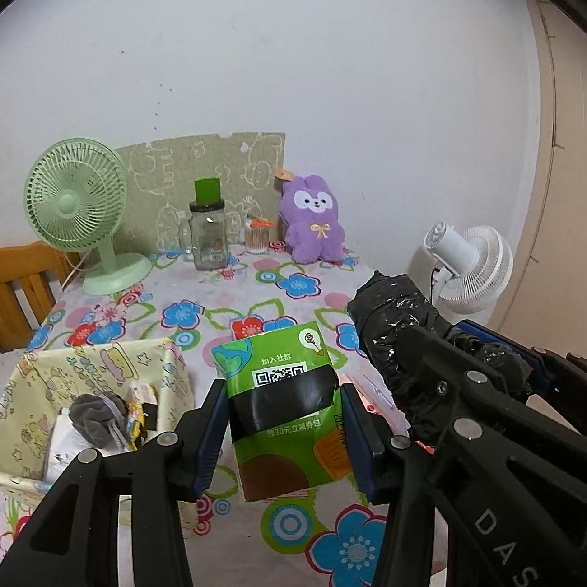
The green tissue pack is approximately 46 mm in width.
From the dark grey cloth at column 91, row 416 to the purple plush at column 309, row 208 it is 551 mm.
From the lens, the yellow cartoon-print fabric box is about 232 mm away.
